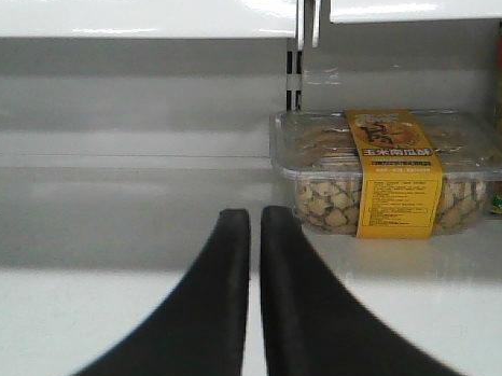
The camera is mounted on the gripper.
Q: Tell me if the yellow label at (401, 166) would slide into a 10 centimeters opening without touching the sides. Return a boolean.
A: True
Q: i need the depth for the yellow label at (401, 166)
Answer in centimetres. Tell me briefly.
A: It's roughly 49.7 centimeters from the lens.
